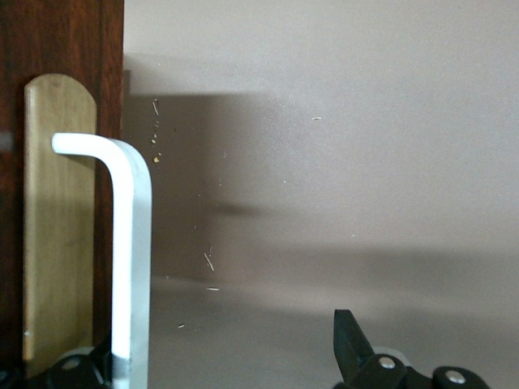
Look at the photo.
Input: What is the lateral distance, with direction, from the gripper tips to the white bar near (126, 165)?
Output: left: 3.5 cm
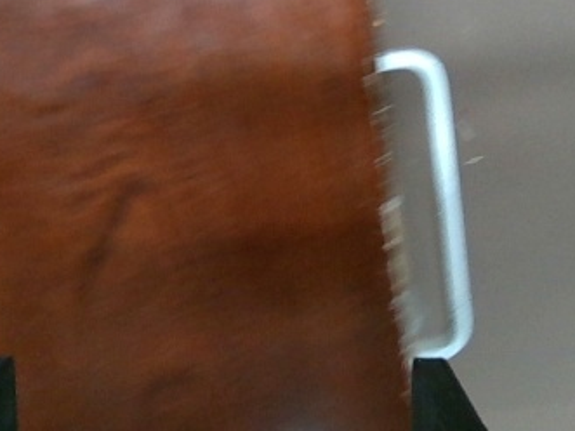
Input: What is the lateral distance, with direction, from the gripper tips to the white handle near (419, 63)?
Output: right: 12.3 cm
